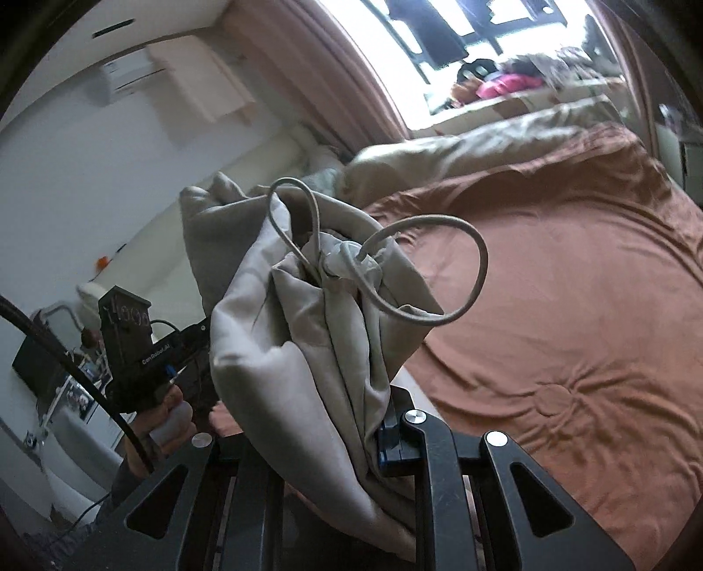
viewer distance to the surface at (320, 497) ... 2.7 inches
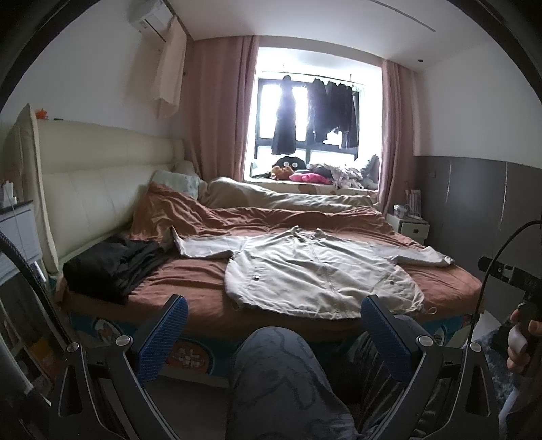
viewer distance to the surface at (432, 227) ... 65.2 inches
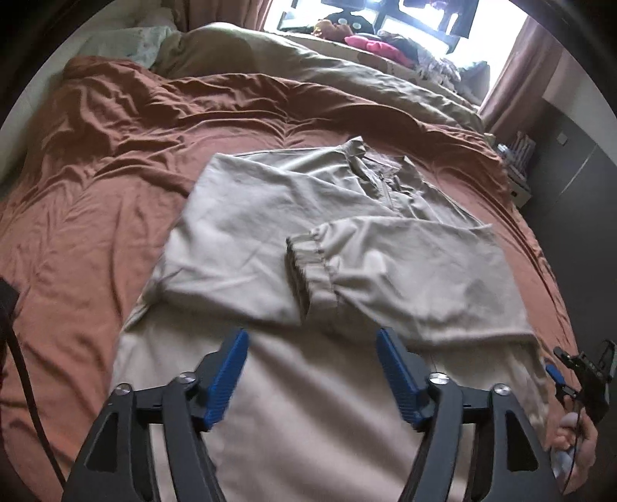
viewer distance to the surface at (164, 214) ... 11.2 inches
